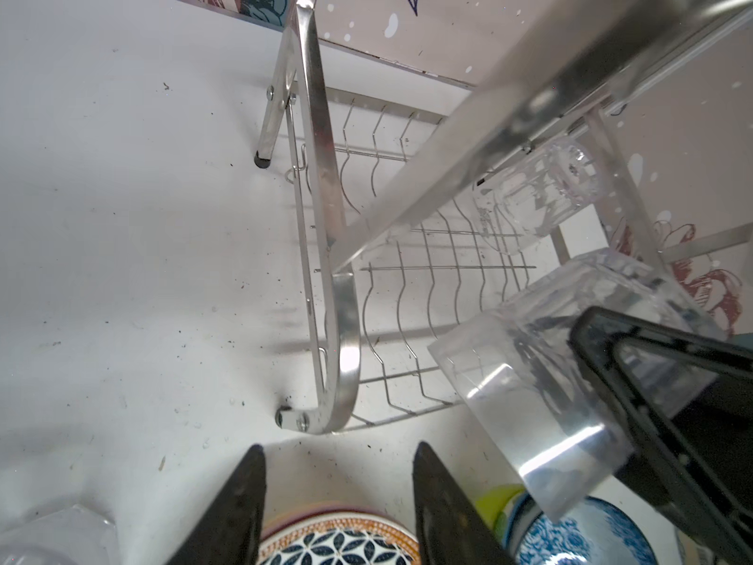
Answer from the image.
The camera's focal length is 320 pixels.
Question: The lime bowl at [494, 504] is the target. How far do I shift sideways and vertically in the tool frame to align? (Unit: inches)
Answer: Move 5.1 in right and 7.2 in down.

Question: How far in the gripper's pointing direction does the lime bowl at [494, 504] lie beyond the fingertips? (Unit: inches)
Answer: Around 3.5 in forward.

